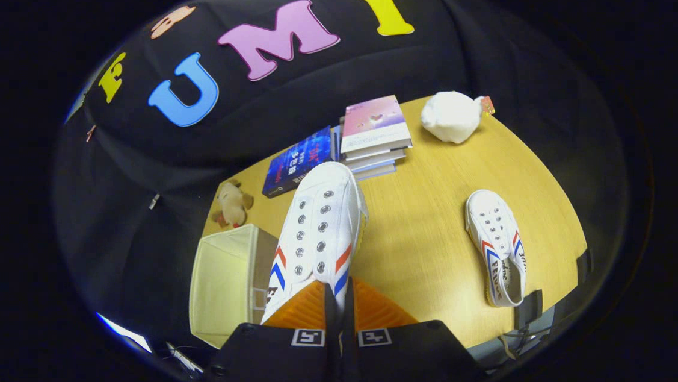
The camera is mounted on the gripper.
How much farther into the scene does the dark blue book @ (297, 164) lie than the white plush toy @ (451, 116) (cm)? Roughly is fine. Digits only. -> 18
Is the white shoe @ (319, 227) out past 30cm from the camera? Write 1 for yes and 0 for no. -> 0
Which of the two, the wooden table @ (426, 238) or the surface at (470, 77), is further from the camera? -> surface at (470, 77)
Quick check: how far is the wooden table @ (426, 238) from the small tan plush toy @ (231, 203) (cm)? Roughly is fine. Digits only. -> 59
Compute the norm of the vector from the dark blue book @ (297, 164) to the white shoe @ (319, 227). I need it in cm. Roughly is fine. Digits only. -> 43
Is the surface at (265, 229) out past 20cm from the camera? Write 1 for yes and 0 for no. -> 1
